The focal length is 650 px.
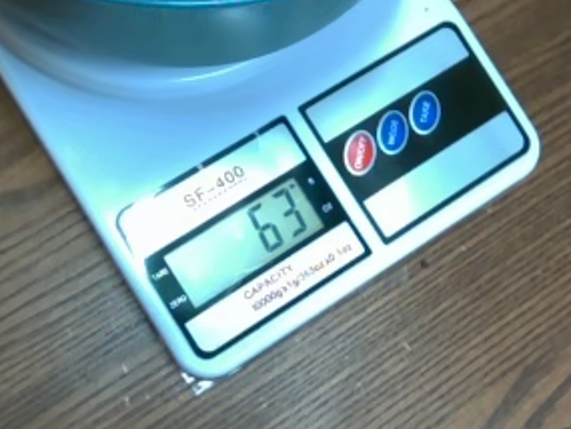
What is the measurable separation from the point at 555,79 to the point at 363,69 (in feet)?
0.285

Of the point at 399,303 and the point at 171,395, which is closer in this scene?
the point at 171,395

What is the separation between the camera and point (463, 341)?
0.766 ft

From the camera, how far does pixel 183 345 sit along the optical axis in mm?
203

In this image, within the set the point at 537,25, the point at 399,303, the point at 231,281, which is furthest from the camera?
the point at 537,25

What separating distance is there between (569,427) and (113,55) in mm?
196

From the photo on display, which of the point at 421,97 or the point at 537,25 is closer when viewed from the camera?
the point at 421,97

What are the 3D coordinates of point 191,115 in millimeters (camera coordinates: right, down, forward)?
(-32, -33, 219)

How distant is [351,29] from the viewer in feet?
0.776

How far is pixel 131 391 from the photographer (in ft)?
0.694

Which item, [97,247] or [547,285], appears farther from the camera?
[547,285]

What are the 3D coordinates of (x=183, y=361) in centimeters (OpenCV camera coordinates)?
(-3.3, 4.7, 20.3)

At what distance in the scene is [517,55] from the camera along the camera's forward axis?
270 mm

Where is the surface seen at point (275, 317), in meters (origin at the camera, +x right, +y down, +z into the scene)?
(-0.004, 0.034, 0.211)

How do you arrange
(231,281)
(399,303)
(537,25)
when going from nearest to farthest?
(231,281)
(399,303)
(537,25)

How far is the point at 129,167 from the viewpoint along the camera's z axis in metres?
0.211

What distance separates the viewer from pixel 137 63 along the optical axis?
0.192 m

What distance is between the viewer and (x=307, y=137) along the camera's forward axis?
22.5 centimetres

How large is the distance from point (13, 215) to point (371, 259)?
0.411 ft

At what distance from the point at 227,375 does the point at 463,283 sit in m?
0.091

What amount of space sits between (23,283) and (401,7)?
6.53 inches

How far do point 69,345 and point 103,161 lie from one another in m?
0.063

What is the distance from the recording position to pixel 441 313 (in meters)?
0.235
